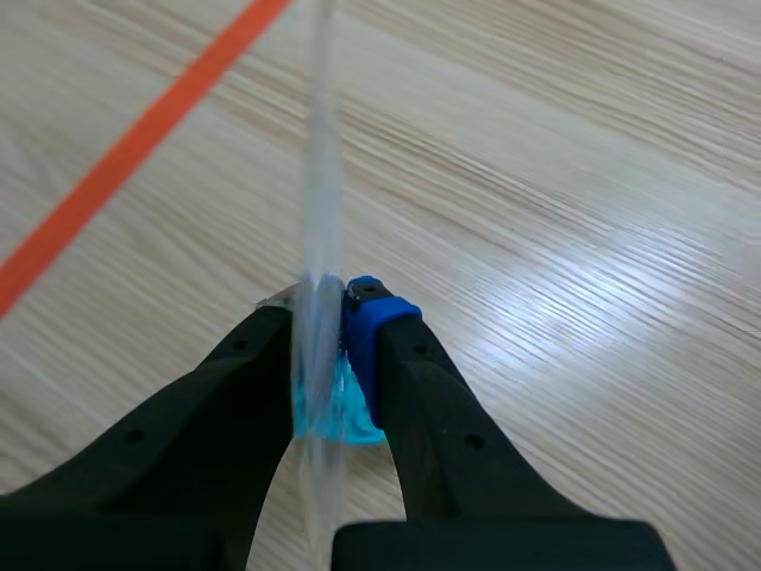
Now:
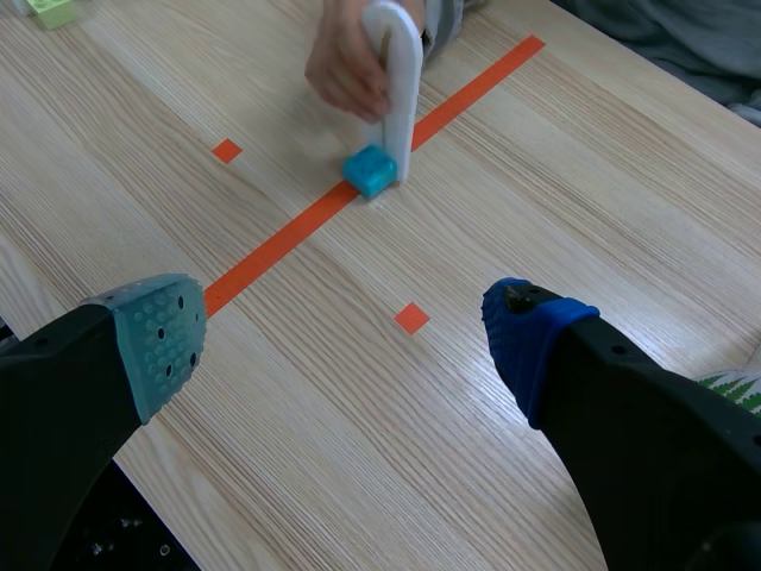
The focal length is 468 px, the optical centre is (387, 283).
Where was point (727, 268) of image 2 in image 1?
[742, 235]
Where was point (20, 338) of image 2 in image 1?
out of view
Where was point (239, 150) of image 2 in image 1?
out of view
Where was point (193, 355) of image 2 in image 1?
on the gripper
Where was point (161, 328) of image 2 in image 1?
on the gripper
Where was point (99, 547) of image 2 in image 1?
out of view
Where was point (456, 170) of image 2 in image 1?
[233, 166]
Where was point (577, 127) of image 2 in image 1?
[442, 38]
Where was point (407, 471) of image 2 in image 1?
out of view
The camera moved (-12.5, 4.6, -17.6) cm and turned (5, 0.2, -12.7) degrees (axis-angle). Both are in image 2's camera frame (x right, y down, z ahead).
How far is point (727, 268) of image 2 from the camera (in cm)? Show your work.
Same point in image 1: (742, 235)
Lens distortion: small
With the camera's turn undone = (742, 235) rotated by (-5, -0.2, 12.7) degrees = (738, 355)
Parallax in y = 355 - 268 = 87 px
Pixels from centre = 355 - 283 = 72 px
Depth = (focal length * move down - pixels from centre * move ahead) / parallax = (468 * 4.6 - 72 * (-17.6)) / 87 = (2152.8 - (-1267.2)) / 87 = 3420 / 87 = 39.3 cm
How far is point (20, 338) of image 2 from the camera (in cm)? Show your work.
Same point in image 1: out of view, so can't triangulate
Estimated depth: about 32.4 cm
